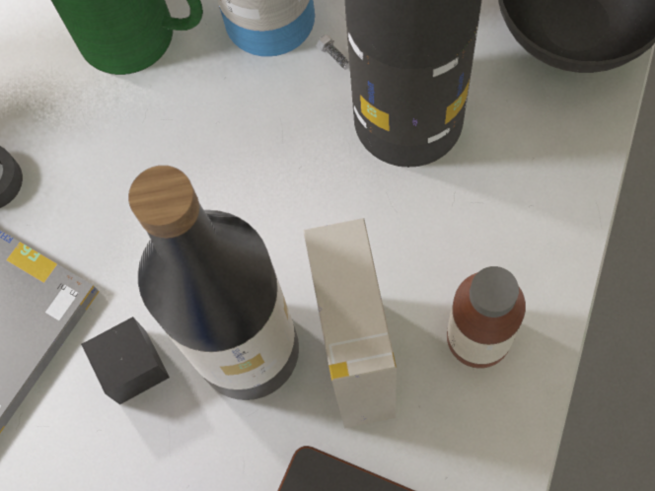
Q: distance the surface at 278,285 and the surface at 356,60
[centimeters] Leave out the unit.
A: 16.8
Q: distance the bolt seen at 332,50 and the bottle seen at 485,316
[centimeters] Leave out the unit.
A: 28.8
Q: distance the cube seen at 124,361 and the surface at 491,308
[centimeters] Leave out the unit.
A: 26.1
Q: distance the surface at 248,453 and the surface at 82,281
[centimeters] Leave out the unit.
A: 17.9
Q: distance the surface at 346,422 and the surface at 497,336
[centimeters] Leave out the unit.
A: 12.7
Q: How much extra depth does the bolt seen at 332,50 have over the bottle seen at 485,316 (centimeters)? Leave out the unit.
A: 17.9
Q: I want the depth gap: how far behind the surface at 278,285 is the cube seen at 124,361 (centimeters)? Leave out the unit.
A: 9.5
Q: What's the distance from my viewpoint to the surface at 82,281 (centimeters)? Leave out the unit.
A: 76.1
